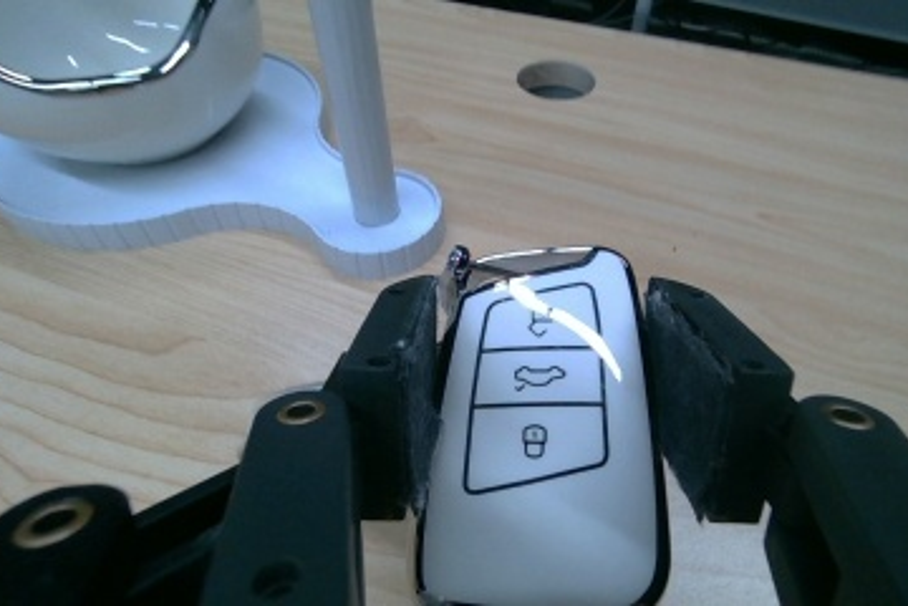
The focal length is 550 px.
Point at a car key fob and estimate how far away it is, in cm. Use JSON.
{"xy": [543, 523], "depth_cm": 7.5}
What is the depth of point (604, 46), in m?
0.377
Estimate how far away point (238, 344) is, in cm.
21.3
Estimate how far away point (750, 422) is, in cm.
7.4
